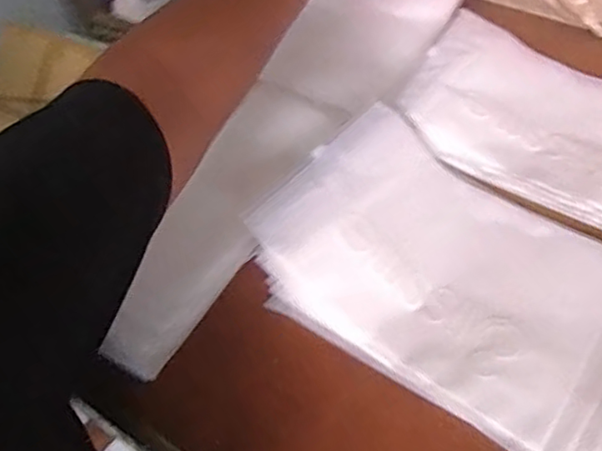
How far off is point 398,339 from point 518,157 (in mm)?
215

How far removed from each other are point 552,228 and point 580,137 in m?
0.114

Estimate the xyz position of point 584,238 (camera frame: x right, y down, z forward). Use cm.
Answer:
(22.3, 1.0, 45.7)

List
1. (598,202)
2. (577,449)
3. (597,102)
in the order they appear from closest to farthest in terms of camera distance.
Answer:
(577,449) < (598,202) < (597,102)

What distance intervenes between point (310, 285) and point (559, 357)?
17.5cm

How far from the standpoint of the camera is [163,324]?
1.428 ft

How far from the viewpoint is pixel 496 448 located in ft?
1.201

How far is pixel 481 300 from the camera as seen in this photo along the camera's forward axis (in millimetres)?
429

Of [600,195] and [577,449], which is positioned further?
[600,195]

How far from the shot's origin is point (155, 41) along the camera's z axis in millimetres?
411

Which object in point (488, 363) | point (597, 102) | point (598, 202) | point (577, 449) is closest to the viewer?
point (577, 449)

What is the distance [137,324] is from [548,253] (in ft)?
1.017

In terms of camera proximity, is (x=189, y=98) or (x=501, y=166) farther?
(x=501, y=166)

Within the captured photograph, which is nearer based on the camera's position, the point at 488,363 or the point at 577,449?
the point at 577,449

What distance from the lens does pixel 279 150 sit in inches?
20.86

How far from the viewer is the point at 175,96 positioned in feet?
1.416

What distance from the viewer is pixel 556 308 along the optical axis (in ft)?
1.382

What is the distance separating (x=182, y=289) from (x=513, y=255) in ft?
0.830

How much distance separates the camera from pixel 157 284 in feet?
1.473

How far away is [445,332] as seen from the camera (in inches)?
16.24

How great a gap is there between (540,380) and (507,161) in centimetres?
20.2

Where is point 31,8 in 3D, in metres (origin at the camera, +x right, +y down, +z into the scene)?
(-0.736, -0.597, 1.633)

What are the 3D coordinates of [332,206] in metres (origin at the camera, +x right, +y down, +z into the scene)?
(0.024, -0.015, 0.440)
